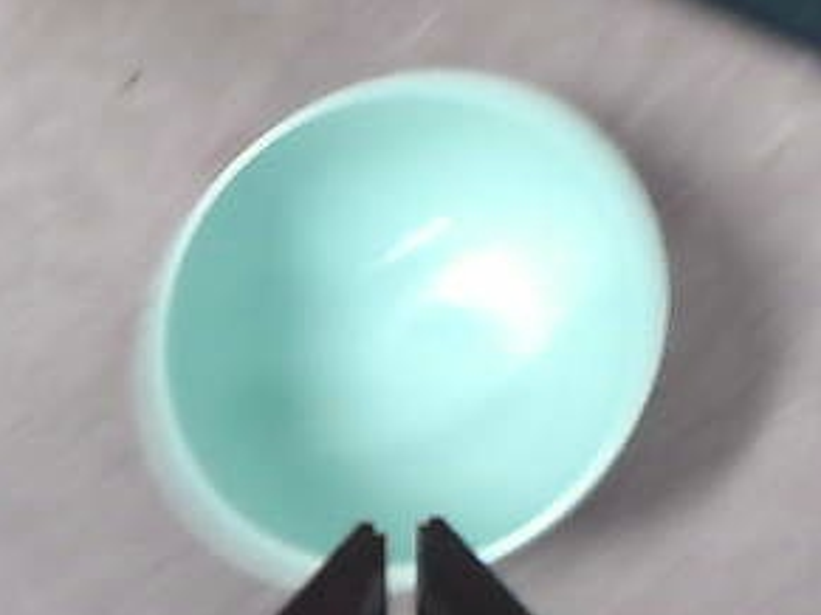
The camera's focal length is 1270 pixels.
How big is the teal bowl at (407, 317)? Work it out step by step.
Physical span ~ 12.4 cm
Edge pixels: (144, 321), (663, 334)
Span in the image = sqrt((663 - 144)**2 + (334 - 321)**2) = 519 px
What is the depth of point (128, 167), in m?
0.391
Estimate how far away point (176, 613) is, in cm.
33.5
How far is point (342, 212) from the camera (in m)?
0.326
